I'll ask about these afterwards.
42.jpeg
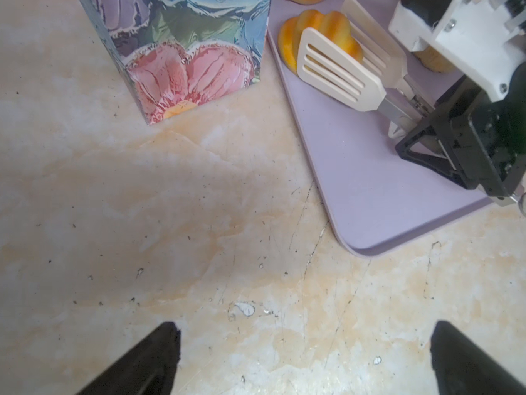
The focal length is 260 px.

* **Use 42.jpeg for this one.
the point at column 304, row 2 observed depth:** 28.0 centimeters
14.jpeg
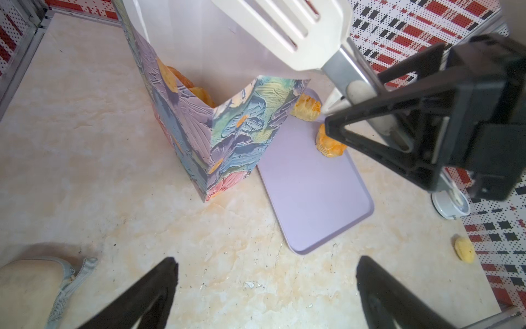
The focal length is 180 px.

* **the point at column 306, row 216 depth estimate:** 41.6 centimeters
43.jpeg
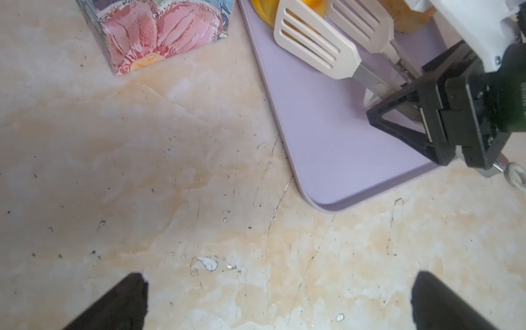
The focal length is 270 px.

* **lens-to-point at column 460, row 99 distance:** 16.8 centimeters
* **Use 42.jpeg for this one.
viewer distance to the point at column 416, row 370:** 22.3 centimeters
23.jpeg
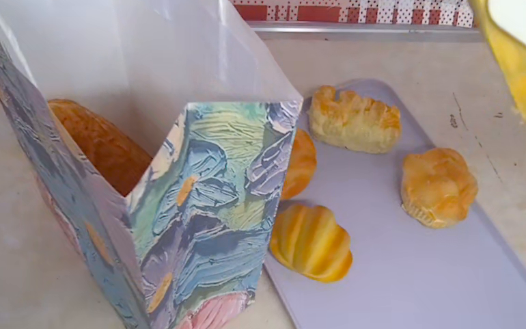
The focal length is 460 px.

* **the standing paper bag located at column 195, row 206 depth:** 26.3 centimeters
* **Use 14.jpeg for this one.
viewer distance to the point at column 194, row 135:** 18.8 centimeters
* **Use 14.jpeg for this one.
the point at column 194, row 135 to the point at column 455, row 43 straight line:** 91.9 centimeters
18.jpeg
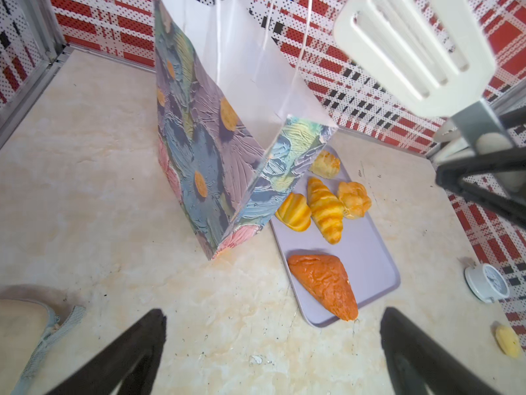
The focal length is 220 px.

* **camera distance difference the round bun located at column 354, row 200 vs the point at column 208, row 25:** 22.9 centimeters
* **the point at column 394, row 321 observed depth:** 8.2 centimeters
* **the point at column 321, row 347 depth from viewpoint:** 37.6 centimeters
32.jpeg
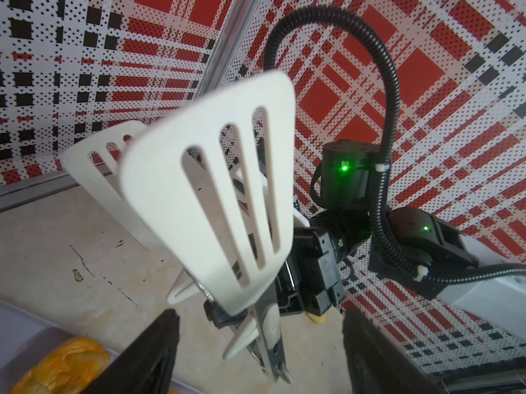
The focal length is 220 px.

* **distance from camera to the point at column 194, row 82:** 56.9 centimeters
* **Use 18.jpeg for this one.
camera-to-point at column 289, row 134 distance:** 18.8 centimeters
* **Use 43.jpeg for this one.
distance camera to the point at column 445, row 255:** 29.6 centimeters
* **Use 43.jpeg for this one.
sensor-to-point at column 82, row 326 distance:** 7.9 centimeters
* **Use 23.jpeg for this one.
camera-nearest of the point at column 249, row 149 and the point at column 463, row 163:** the point at column 249, row 149
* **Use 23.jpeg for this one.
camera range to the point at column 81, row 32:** 36.6 centimeters
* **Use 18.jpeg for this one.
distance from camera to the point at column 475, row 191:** 14.3 centimeters
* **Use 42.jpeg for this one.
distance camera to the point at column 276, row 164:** 24.7 centimeters
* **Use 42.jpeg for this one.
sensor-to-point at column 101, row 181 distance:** 22.6 centimeters
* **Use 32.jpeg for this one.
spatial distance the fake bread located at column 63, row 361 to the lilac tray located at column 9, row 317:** 10.1 centimeters
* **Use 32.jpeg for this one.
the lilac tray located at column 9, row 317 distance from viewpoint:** 28.4 centimeters
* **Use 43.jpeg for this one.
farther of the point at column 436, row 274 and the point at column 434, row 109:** the point at column 436, row 274
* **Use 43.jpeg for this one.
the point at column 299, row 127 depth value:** 27.2 centimeters
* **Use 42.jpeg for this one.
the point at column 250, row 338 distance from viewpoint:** 21.4 centimeters
